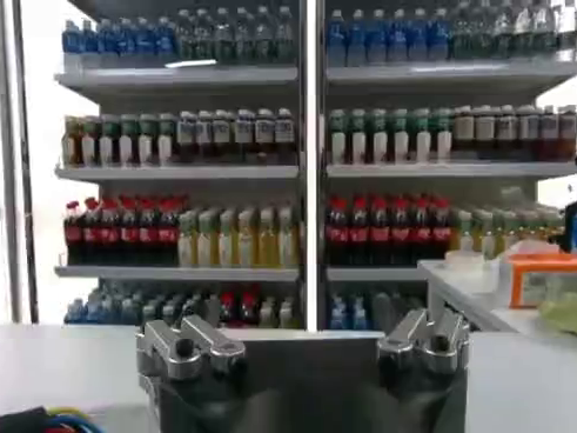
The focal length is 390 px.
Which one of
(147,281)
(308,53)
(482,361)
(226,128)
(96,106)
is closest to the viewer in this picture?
(482,361)

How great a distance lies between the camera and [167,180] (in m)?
1.680

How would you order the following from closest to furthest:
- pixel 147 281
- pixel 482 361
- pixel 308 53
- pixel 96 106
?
pixel 482 361 < pixel 308 53 < pixel 147 281 < pixel 96 106

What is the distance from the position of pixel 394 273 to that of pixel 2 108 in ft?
7.046

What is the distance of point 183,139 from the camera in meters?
1.414

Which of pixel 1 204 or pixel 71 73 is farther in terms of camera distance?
pixel 1 204

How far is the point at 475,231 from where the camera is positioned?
1.329m

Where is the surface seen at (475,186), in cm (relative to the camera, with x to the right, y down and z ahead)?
(78.3, -12.5, 162.3)

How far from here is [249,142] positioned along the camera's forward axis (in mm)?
1411

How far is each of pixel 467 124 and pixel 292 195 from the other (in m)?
0.739

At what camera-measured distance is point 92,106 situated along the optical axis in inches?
75.03

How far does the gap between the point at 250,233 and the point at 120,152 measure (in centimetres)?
57.5

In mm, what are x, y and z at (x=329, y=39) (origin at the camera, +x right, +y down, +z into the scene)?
(143, -612, 1357)

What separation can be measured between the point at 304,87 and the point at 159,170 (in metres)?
0.582

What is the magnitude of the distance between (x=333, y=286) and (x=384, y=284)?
8.06 inches

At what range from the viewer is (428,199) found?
147.2cm

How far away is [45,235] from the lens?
2.068 m

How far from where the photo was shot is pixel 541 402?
406 mm

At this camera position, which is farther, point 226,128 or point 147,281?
point 147,281

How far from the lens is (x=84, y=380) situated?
1.512 ft

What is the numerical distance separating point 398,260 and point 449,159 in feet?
1.317

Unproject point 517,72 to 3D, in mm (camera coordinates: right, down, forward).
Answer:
(783, -491, 1324)

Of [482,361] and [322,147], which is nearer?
[482,361]
